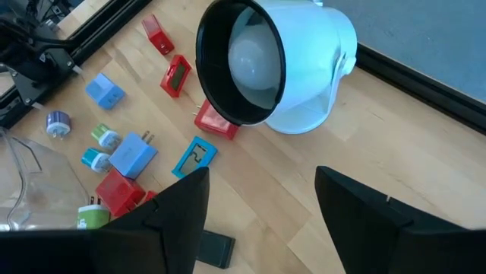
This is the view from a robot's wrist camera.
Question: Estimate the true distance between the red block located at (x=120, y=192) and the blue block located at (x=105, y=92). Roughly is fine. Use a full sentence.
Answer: Measured in 3D, the distance from the red block located at (x=120, y=192) to the blue block located at (x=105, y=92) is 7 in.

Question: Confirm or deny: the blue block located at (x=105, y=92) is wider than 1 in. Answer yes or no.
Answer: Yes.

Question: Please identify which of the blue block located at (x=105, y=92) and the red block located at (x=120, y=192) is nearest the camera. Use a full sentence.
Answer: The blue block located at (x=105, y=92) and the red block located at (x=120, y=192) differ in depth, and the closer of them is the red block.

